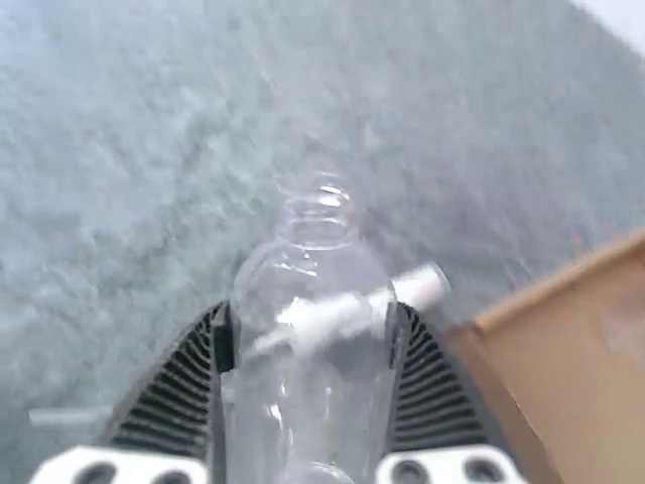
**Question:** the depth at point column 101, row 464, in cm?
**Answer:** approximately 7.3 centimeters

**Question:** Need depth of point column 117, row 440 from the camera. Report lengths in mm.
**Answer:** approximately 82 millimeters

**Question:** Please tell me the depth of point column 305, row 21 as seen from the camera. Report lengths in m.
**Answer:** approximately 0.343 meters

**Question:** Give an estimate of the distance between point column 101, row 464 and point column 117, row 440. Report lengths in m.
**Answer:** approximately 0.008 meters

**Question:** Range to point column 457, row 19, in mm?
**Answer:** approximately 373 millimeters

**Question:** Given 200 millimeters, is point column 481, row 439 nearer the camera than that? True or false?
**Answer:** true

